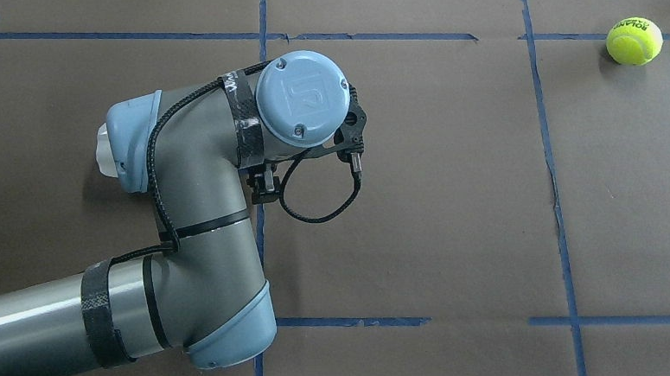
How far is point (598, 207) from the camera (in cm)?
81.1
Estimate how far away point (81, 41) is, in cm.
89.3
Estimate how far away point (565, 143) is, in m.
0.842
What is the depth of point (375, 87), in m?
0.866
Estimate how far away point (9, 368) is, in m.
0.447
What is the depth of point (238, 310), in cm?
46.0
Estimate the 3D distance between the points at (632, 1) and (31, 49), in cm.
90.9
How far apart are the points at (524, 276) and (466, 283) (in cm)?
7.7
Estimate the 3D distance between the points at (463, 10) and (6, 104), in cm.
68.5
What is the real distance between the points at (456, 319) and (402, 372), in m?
0.096
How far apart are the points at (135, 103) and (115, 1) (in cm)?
48.4
